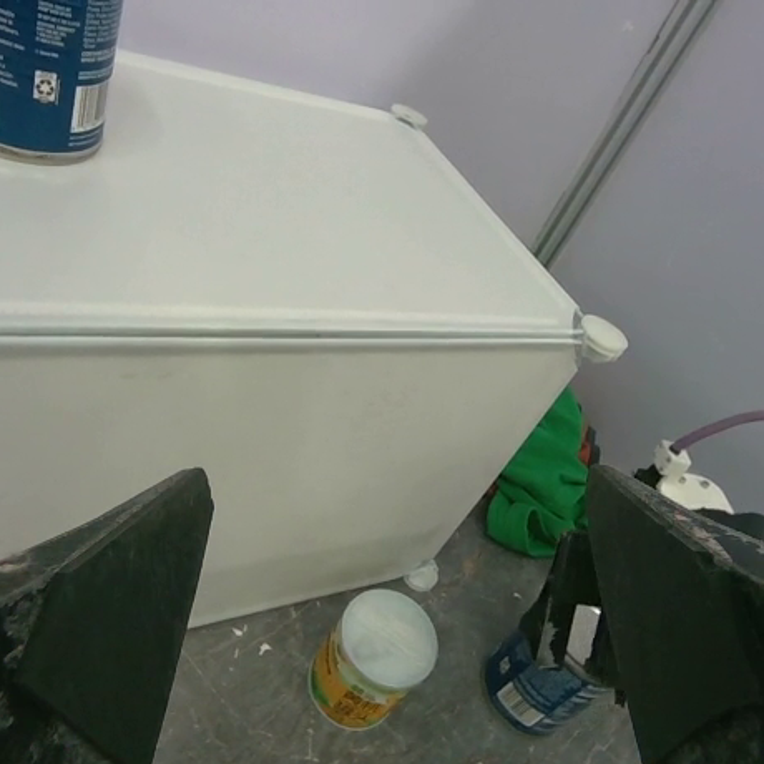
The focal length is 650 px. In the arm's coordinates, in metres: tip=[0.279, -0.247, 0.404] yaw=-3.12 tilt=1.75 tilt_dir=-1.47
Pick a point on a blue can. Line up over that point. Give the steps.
Blue can: at (17, 70)
Spot straight below the gripper: (290, 656)
Gap right in the image ≈ -0.178 m
Gap up in the image ≈ 0.223 m
Image right, in the arm's axes = (cos(yaw), sin(yaw)) = (cos(-3.12), sin(-3.12)) = (-1.000, -0.022)
Image up, in the arm's axes = (-sin(yaw), cos(yaw)) = (0.022, -1.000)
Move = gap right × image right + gap up × image up = -0.178 × (-1.000, -0.022) + 0.223 × (0.022, -1.000) = (0.183, -0.219) m
Target = tip + move = (0.279, -0.247) + (0.183, -0.219) = (0.462, -0.466) m
Distance to move = √(0.183² + (-0.219)²) = 0.285 m
Lined up to begin with (within 0.02 m)? 0.285 ≥ 0.02, so no
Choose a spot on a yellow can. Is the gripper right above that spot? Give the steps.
Yellow can: at (382, 648)
Spot straight below the gripper: (290, 656)
Gap right in the image ≈ 0.112 m
Gap up in the image ≈ 0.141 m
Image right, in the arm's axes = (cos(yaw), sin(yaw)) = (cos(-3.12), sin(-3.12)) = (-1.000, -0.022)
Image up, in the arm's axes = (-sin(yaw), cos(yaw)) = (0.022, -1.000)
Move = gap right × image right + gap up × image up = 0.112 × (-1.000, -0.022) + 0.141 × (0.022, -1.000) = (-0.109, -0.143) m
Target = tip + move = (0.279, -0.247) + (-0.109, -0.143) = (0.170, -0.390) m
Distance to move = √((-0.109)² + (-0.143)²) = 0.180 m
Lined up (within 0.02 m)? 0.180 ≥ 0.02, so no
